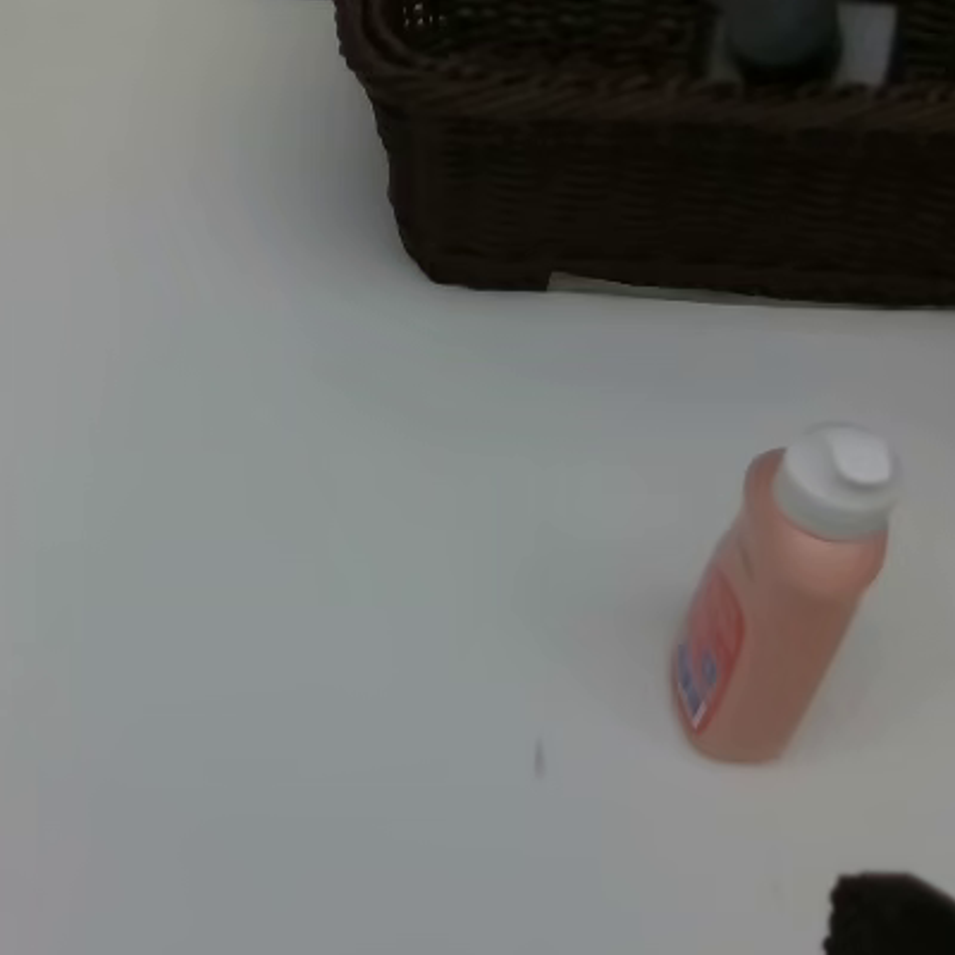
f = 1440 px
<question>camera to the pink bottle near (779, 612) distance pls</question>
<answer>Maybe 35.2 cm.</answer>
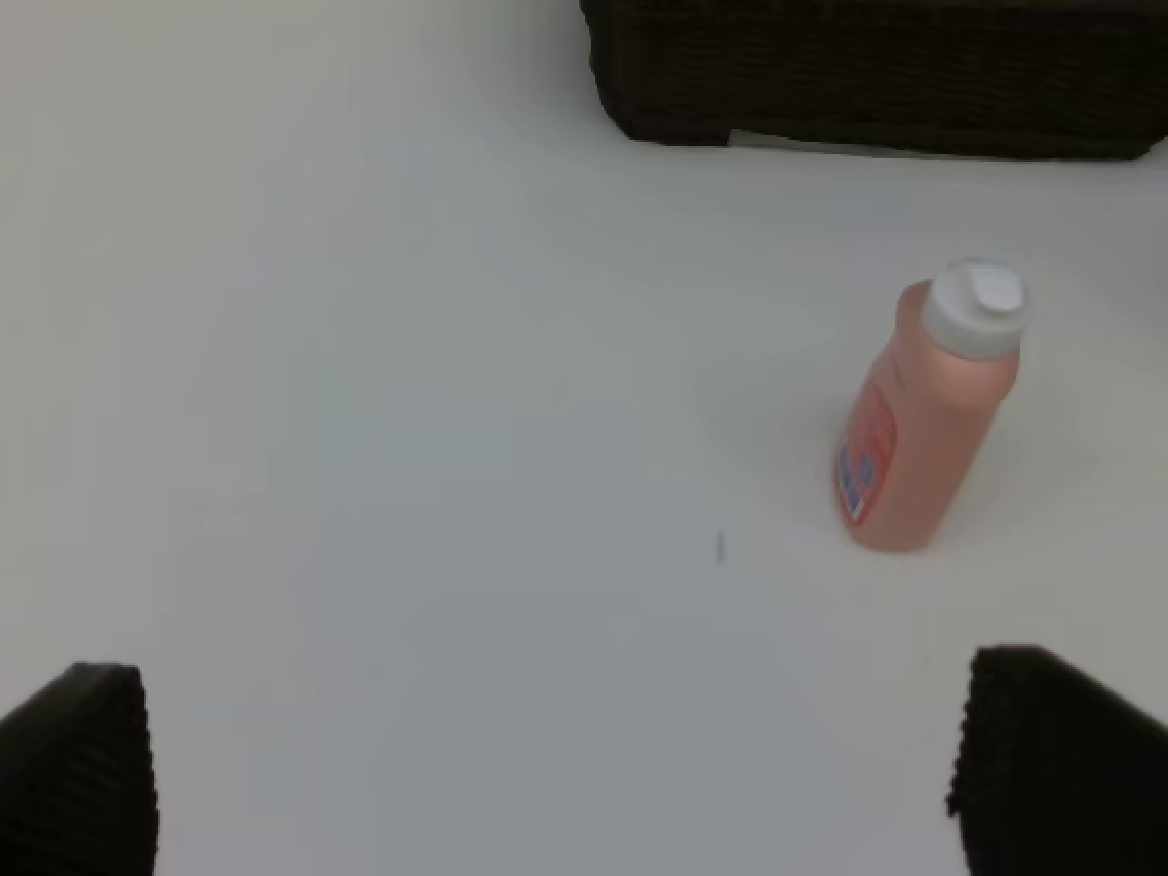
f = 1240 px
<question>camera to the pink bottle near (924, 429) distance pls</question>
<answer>Maybe 35.5 cm.</answer>
